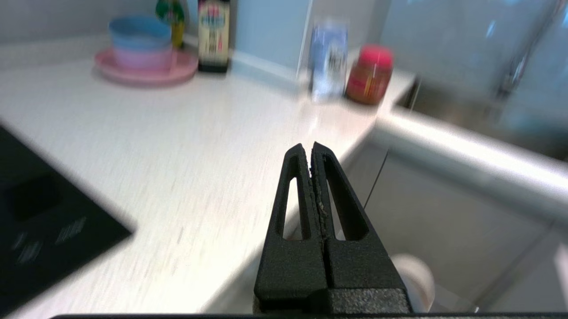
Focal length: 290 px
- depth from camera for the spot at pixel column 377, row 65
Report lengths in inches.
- 21.5 in
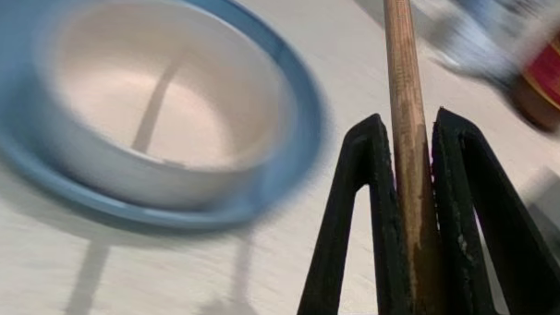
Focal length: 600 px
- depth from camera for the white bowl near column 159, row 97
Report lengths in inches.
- 14.4 in
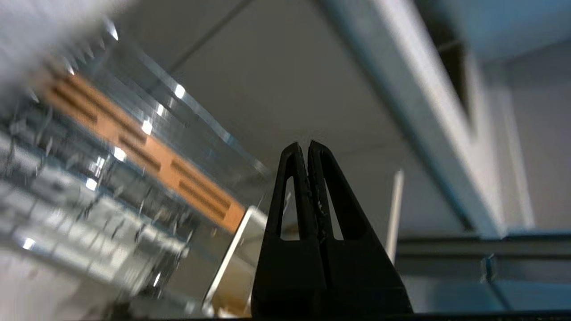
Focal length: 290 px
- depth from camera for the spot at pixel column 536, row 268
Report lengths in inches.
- 19.0 in
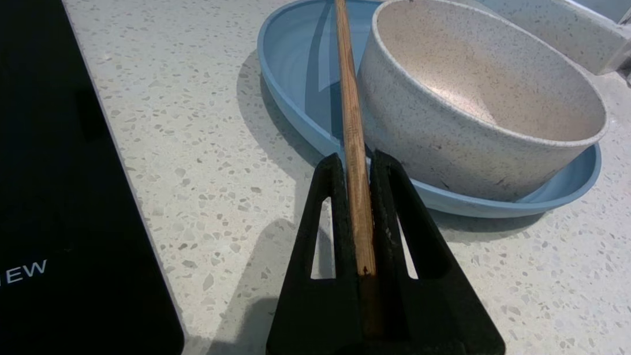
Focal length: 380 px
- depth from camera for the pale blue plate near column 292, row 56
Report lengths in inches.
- 9.1 in
